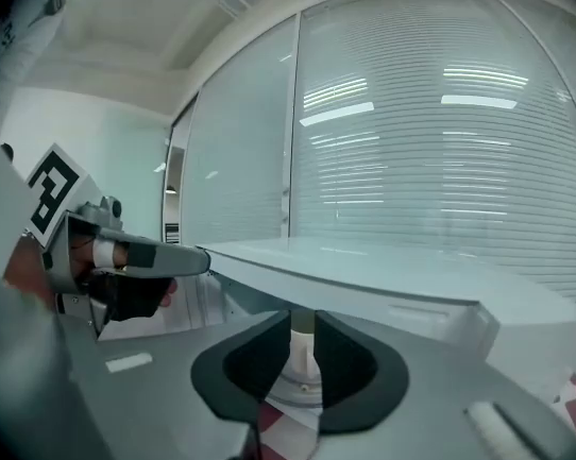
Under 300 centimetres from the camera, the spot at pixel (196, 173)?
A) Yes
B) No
A

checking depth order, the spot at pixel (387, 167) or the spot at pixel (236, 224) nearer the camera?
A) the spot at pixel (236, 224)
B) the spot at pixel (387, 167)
B

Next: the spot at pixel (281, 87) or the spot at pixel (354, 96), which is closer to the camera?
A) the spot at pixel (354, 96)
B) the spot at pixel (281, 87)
A

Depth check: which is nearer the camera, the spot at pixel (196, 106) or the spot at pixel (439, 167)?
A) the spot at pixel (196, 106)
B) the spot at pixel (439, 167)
B

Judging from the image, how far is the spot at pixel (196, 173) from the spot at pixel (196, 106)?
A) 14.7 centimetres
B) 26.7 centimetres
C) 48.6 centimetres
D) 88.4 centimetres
D

